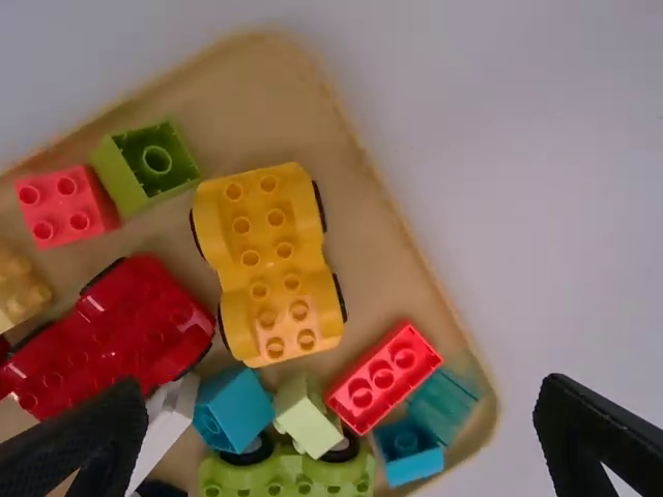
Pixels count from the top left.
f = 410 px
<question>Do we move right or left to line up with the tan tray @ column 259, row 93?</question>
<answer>left</answer>
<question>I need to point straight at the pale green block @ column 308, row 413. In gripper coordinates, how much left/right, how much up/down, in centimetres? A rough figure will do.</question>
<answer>left by 2cm and down by 9cm</answer>
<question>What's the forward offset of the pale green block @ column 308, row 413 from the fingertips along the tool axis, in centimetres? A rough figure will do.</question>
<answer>around 8cm</answer>
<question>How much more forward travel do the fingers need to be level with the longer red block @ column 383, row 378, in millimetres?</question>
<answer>around 104mm</answer>
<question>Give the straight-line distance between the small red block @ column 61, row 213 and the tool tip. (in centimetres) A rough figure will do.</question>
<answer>around 17cm</answer>
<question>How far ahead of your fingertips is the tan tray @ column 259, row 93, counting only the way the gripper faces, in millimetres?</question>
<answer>around 147mm</answer>
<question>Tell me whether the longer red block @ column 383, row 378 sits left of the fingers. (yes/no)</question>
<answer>no</answer>
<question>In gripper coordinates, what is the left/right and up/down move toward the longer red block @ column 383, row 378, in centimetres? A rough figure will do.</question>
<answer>right by 2cm and down by 9cm</answer>
